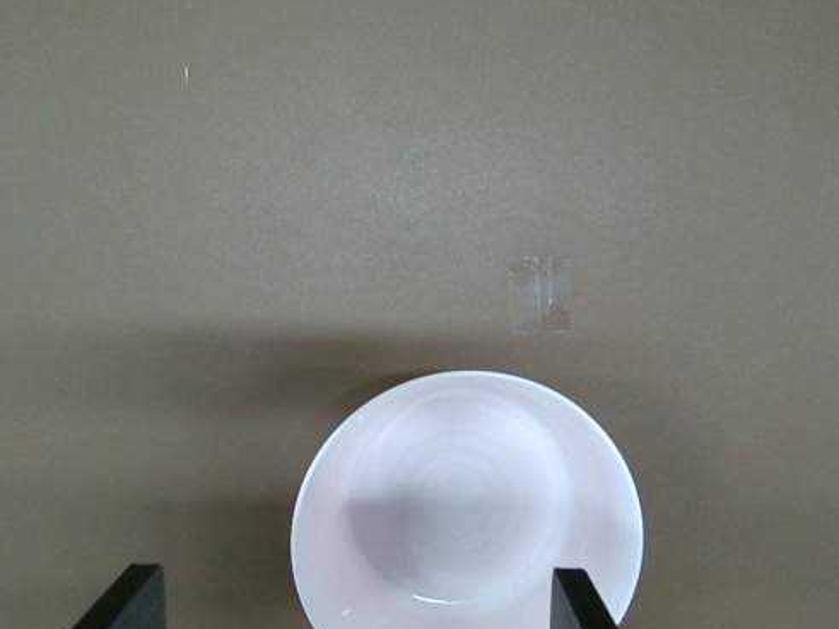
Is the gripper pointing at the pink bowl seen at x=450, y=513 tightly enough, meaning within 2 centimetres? no
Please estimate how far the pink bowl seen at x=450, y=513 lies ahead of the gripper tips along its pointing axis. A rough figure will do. 4 inches in the pointing direction.
